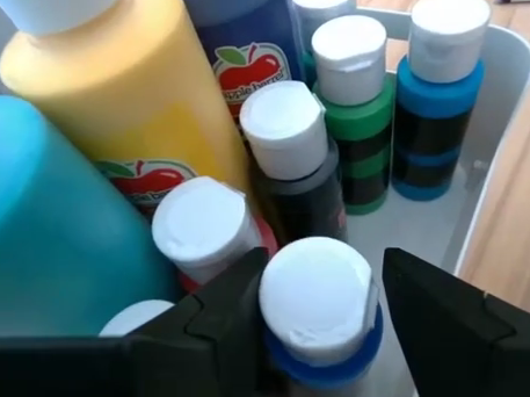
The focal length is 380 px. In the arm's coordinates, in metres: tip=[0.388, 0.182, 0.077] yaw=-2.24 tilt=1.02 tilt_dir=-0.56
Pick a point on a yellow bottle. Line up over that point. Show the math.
Yellow bottle: pixel (103, 60)
Spot straight below the gripper: (328, 267)
Error right in the image ≈ -0.043 m
Error up in the image ≈ 0.024 m
Image right, in the arm's axes = (cos(yaw), sin(yaw)) = (cos(-2.24), sin(-2.24)) = (-0.620, -0.784)
Image up, in the arm's axes = (-sin(yaw), cos(yaw)) = (0.784, -0.620)
Move = error right * image right + error up * image up = -0.043 * (-0.620, -0.784) + 0.024 * (0.784, -0.620) = (0.045, 0.019) m
Target = tip + move = (0.388, 0.182) + (0.045, 0.019) = (0.433, 0.201) m
Distance to move = sqrt(0.045^2 + 0.019^2) = 0.049 m
Lined up to begin with (within 0.02 m)? 0.049 >= 0.02, so no
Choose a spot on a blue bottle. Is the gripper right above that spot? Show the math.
Blue bottle: pixel (42, 258)
Spot straight below the gripper: (328, 267)
Error right in the image ≈ -0.054 m
Error up in the image ≈ -0.015 m (measured in the arm's xy plane; from this camera angle, the point appears above the landing spot)
Image right, in the arm's axes = (cos(yaw), sin(yaw)) = (cos(-2.24), sin(-2.24)) = (-0.620, -0.784)
Image up, in the arm's axes = (-sin(yaw), cos(yaw)) = (0.784, -0.620)
Move = error right * image right + error up * image up = -0.054 * (-0.620, -0.784) + (-0.015) * (0.784, -0.620) = (0.022, 0.052) m
Target = tip + move = (0.388, 0.182) + (0.022, 0.052) = (0.410, 0.234) m
Distance to move = sqrt(0.022^2 + 0.052^2) = 0.056 m
Lined up (within 0.02 m)? 0.056 >= 0.02, so no
